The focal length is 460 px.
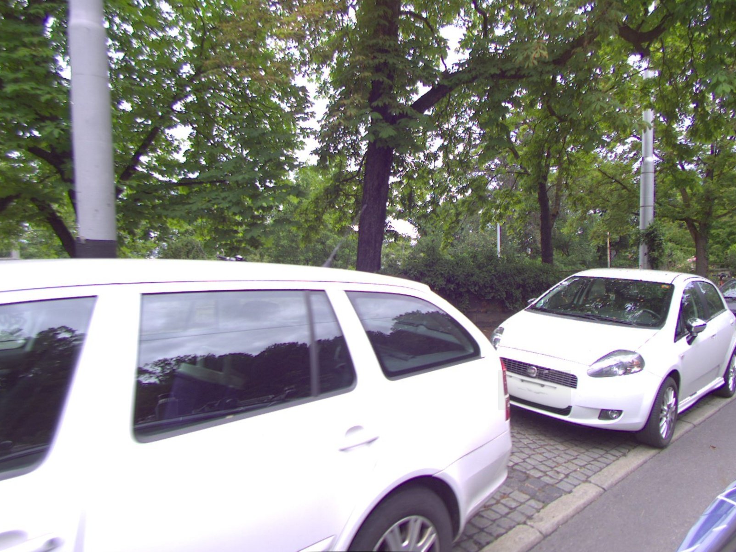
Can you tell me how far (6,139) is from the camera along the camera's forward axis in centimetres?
795

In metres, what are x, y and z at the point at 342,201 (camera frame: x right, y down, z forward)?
(-0.70, -1.98, 12.51)

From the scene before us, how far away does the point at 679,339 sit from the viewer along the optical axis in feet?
13.7

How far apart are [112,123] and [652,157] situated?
15433mm

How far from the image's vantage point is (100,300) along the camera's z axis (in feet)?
4.23

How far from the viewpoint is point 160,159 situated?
36.1 feet

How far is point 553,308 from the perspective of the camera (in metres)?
4.89

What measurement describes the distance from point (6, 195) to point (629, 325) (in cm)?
1070

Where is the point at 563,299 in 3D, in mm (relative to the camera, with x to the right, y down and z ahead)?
(2184, 252, 5105)

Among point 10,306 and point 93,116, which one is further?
point 93,116

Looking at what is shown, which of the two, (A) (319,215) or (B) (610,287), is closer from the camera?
(B) (610,287)

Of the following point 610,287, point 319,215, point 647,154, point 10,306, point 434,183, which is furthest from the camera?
point 647,154

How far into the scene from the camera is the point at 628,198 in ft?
59.7

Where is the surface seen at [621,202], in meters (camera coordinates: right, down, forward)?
(10.81, -3.04, 19.53)

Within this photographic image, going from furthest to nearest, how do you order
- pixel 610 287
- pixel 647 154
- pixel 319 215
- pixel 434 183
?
1. pixel 647 154
2. pixel 319 215
3. pixel 434 183
4. pixel 610 287

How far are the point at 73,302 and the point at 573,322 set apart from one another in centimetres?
418

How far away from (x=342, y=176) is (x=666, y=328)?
8.09m

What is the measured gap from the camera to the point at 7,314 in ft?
3.93

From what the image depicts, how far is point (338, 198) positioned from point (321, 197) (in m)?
0.52

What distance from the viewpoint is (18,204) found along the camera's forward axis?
10546mm

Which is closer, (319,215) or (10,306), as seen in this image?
(10,306)

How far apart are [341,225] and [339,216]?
27 centimetres

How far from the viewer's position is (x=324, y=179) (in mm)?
11647
